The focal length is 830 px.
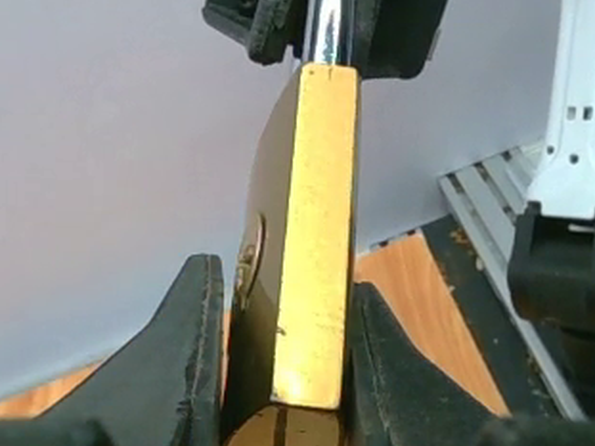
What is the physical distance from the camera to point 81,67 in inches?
29.48

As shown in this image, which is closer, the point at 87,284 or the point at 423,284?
the point at 423,284

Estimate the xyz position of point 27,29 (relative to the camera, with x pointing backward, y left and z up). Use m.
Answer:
(-0.723, 0.239, 0.171)

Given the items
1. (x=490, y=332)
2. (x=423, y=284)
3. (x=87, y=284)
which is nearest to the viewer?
(x=490, y=332)

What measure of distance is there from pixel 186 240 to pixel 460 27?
0.349 metres

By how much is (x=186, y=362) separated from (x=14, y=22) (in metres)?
0.693

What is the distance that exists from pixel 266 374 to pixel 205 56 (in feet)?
2.236

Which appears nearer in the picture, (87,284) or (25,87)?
(25,87)

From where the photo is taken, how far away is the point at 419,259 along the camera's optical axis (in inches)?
30.58

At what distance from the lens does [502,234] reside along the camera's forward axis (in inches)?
30.20

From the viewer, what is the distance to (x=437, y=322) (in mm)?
705

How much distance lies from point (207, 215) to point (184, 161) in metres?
0.067

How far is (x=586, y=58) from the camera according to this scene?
0.510 metres

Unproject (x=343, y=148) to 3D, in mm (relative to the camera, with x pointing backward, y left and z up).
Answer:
(-135, -7, 12)

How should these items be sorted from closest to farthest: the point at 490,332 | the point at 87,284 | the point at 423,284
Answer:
1. the point at 490,332
2. the point at 423,284
3. the point at 87,284

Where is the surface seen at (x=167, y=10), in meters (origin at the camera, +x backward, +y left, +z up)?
(-0.735, 0.117, 0.191)

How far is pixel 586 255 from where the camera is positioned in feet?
1.637

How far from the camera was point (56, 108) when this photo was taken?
0.766 meters

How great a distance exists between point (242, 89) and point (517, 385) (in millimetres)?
370

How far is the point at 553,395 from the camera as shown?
2.004 feet

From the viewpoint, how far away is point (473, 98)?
82.9 cm

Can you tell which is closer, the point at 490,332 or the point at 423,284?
the point at 490,332
